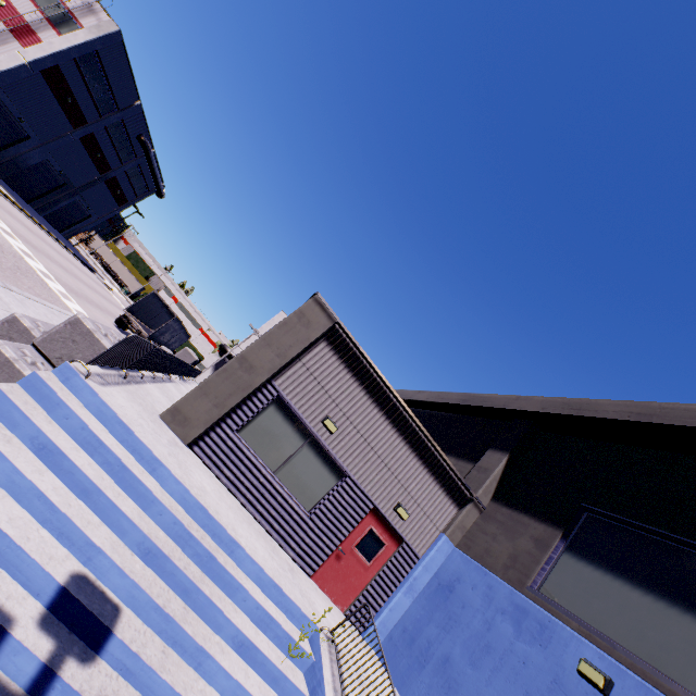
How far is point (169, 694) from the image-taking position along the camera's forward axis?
4.00m

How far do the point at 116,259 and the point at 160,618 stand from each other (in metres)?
91.0

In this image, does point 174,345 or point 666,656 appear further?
point 174,345

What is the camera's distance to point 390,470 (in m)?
10.3

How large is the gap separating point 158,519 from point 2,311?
8.07 m

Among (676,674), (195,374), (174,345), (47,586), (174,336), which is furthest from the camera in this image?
(174,345)

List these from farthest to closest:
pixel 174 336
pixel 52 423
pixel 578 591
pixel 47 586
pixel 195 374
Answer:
pixel 174 336, pixel 195 374, pixel 578 591, pixel 52 423, pixel 47 586

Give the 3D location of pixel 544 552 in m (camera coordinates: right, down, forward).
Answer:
(4.89, 5.10, 8.66)

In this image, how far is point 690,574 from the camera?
6676 millimetres

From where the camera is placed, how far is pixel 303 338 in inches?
375

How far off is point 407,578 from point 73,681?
8.73m

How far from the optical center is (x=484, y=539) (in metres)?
10.1

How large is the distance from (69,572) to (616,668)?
347 inches

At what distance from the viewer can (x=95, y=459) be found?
520 centimetres

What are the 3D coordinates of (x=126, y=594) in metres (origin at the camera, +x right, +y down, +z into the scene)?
(-2.77, 3.09, 4.36)

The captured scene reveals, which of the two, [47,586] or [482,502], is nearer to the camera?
[47,586]

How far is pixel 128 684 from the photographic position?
3873 millimetres

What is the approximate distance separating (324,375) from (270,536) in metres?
4.36

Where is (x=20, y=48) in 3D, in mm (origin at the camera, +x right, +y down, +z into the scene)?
(-24541, -22425, 26047)

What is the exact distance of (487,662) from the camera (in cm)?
752

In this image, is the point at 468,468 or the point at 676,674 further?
the point at 468,468

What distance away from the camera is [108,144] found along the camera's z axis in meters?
37.8

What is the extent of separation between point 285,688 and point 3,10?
145ft
